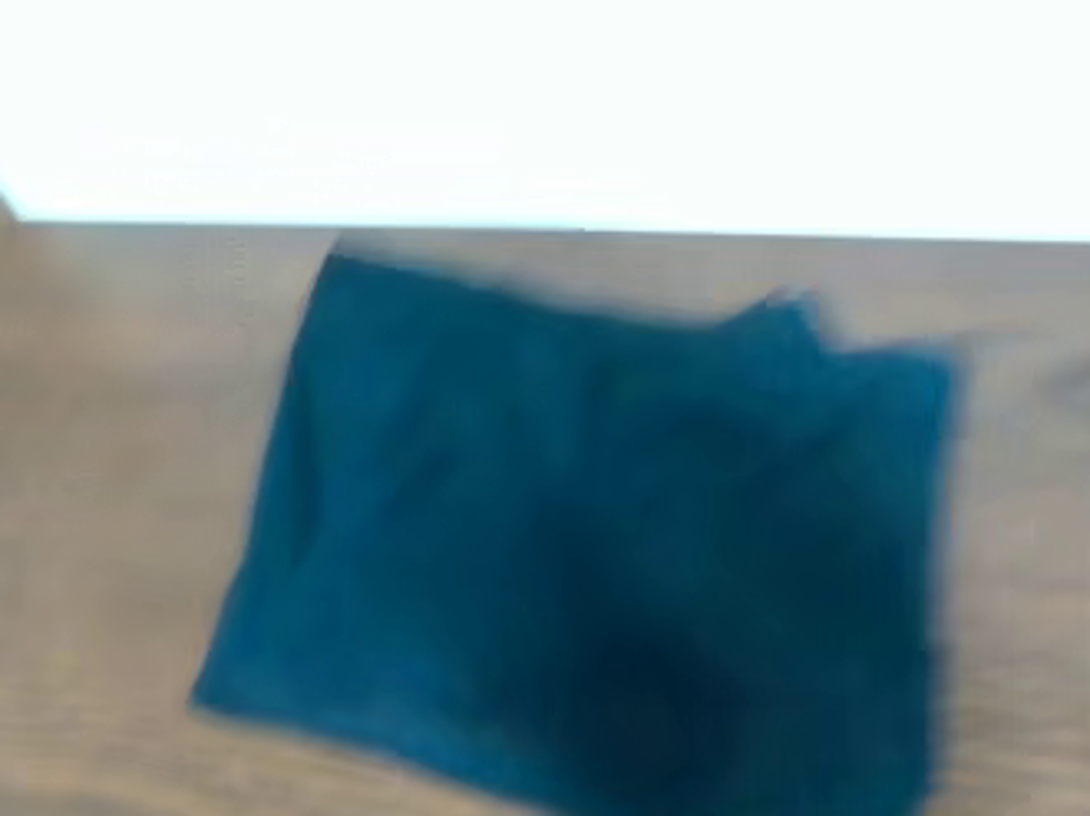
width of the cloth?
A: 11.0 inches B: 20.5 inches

A

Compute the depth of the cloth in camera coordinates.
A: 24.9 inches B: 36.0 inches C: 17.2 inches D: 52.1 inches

C

